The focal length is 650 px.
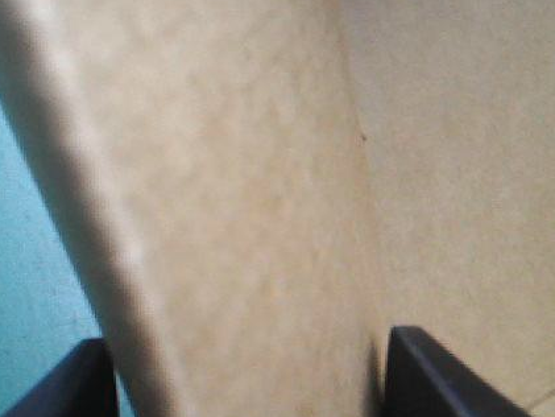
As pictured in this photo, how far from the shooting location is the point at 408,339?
109 millimetres

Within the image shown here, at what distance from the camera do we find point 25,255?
1.271 feet

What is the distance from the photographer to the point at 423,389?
0.098 metres

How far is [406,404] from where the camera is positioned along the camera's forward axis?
0.346ft

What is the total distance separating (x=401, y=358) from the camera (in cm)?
10.7
